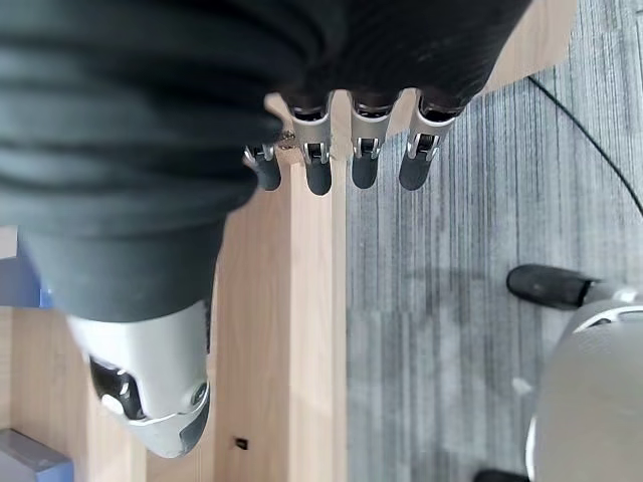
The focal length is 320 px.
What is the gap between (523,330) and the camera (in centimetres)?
53.6

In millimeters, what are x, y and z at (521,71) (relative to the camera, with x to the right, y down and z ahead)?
(339, -286, 502)

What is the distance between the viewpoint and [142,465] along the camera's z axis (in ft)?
1.112

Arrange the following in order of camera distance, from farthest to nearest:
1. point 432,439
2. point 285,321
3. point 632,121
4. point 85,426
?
point 285,321, point 432,439, point 632,121, point 85,426

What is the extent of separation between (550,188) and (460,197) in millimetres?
135

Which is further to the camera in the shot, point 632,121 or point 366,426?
point 366,426

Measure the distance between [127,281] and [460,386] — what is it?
65.6cm

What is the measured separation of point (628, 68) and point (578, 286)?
0.352m

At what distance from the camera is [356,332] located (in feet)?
2.288

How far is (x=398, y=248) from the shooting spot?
65.9 centimetres

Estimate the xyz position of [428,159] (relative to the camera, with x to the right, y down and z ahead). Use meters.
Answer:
(0.061, -0.048, 0.161)

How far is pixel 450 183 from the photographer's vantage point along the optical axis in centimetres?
61.3

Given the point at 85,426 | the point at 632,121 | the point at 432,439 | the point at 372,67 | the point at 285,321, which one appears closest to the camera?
the point at 372,67

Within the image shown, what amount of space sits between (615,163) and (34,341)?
3.020 feet

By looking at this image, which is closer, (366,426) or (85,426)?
(85,426)

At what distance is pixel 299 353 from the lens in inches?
27.43

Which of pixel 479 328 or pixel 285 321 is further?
pixel 285 321

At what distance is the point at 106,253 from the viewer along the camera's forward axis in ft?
0.169

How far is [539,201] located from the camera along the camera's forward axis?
0.538 metres

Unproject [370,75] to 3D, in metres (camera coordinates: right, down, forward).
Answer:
(0.015, -0.041, 0.073)

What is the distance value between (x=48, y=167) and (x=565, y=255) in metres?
0.654

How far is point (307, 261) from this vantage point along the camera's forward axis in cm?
70.2

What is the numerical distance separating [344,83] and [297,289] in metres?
0.643
